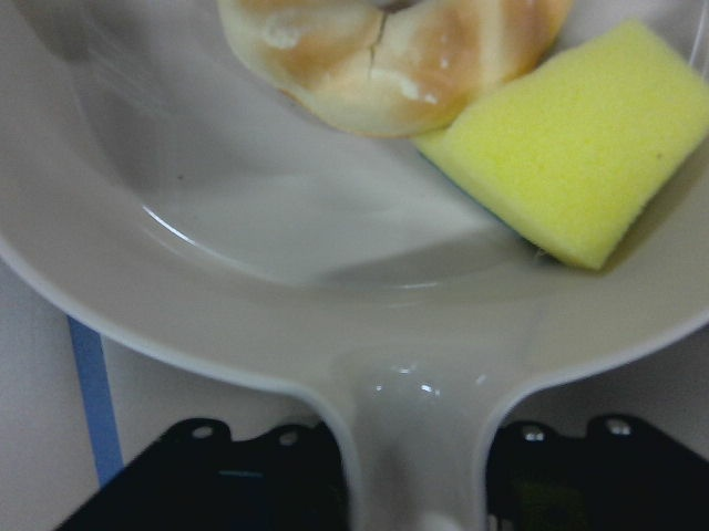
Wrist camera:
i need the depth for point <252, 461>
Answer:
10.8 centimeters
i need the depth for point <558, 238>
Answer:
14.4 centimeters
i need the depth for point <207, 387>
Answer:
17.8 centimeters
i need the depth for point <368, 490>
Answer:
12.2 centimeters
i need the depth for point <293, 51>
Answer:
13.6 centimeters
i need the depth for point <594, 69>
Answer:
14.0 centimeters
